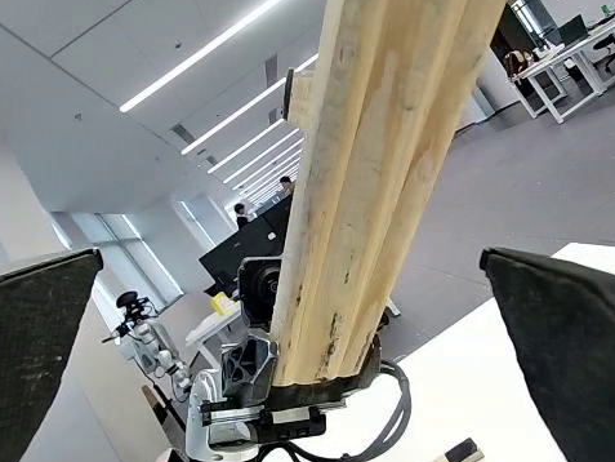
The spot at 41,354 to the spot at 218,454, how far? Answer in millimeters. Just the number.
250

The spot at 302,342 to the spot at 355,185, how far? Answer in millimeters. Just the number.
86

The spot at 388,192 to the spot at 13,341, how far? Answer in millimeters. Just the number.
120

